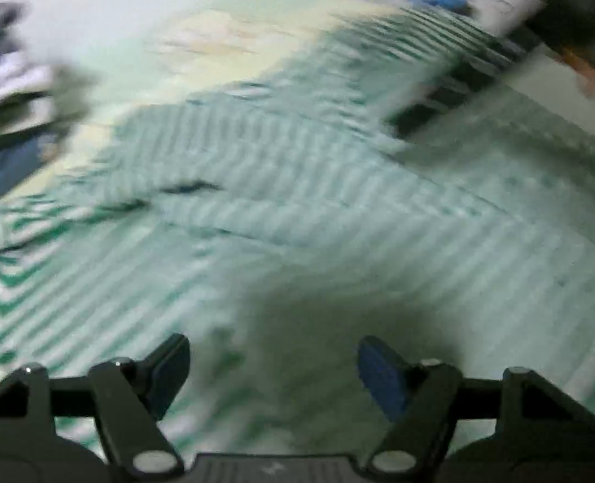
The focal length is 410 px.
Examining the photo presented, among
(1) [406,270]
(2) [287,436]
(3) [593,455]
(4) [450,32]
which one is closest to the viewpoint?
(3) [593,455]

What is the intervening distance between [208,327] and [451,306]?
131mm

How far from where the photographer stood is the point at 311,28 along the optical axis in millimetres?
495

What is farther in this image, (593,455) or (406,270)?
(406,270)

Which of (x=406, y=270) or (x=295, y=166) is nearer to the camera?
(x=406, y=270)

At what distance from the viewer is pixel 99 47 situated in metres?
0.559

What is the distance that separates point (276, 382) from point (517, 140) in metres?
0.263

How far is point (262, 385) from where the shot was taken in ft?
0.627

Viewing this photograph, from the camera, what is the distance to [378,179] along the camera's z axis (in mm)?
267

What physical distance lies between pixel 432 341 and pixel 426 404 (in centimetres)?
12.0

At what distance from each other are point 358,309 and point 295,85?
8.98 inches

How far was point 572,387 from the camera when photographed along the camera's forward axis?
0.159 metres

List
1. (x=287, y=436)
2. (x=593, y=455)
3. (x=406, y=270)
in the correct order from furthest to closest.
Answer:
(x=406, y=270) > (x=287, y=436) > (x=593, y=455)

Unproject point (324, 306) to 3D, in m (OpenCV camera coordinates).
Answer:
(0.015, 0.034, 0.211)

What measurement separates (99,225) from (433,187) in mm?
246

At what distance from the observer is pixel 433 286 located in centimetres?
20.9

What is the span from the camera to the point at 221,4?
0.628 meters

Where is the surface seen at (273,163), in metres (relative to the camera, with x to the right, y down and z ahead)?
(-0.016, -0.053, 0.271)

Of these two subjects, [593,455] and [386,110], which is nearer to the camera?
[593,455]

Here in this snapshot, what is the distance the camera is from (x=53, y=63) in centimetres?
51.7

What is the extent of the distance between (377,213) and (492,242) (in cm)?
7.4

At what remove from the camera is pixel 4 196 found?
350 millimetres

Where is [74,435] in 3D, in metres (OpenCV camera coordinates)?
(-0.120, 0.105, 0.176)
